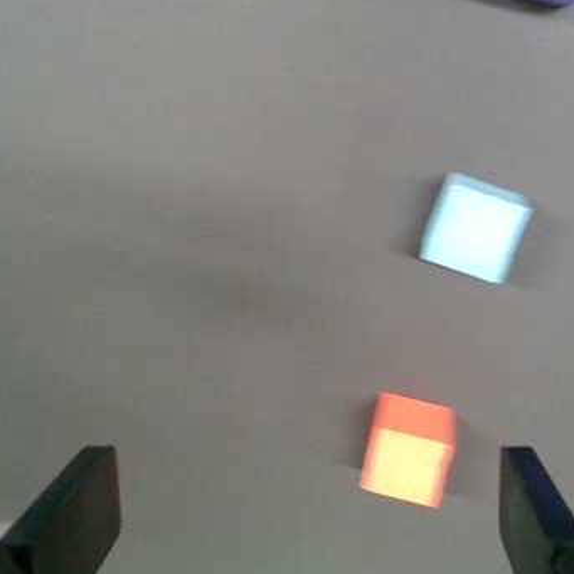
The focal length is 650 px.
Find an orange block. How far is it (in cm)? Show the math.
Pixel: (411, 440)
Edge pixels: (399, 497), (421, 400)
Span in pixels = sqrt((421 - 399)^2 + (497 - 400)^2) = 99 px
Real span: about 8.4 cm
Distance = focal length * real span / span in pixels = 650 * 8.4 / 99 = 55.2 cm
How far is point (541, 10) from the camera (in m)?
0.498
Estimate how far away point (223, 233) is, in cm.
58.0
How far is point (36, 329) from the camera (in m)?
0.631
